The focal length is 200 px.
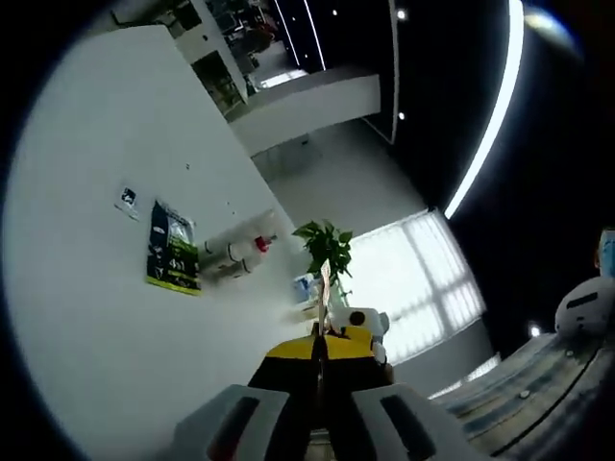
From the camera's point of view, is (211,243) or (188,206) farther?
(188,206)

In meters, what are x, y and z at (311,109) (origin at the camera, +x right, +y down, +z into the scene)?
(-0.062, -1.793, 2.308)

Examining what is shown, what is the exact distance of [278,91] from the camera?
214.7 cm

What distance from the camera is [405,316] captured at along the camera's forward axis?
2.18 m

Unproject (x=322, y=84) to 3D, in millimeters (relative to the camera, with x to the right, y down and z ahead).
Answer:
(76, -2032, 2024)

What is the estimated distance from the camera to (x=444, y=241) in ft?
7.82

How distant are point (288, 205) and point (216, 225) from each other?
255.0 centimetres

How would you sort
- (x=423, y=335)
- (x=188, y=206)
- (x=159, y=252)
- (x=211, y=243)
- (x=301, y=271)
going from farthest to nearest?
1. (x=423, y=335)
2. (x=301, y=271)
3. (x=188, y=206)
4. (x=211, y=243)
5. (x=159, y=252)

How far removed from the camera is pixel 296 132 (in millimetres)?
2574

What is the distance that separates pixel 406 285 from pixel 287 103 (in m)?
2.76

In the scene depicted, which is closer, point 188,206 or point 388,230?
point 188,206

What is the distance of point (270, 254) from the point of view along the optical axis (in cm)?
81.3

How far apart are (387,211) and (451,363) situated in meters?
2.25

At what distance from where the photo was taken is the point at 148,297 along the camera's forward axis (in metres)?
0.20

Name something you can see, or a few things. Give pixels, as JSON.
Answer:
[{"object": "white wall", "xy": [86, 317]}]

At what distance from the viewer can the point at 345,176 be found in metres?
2.98

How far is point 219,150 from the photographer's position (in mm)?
624

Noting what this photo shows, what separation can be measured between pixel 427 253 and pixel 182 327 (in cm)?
271.9
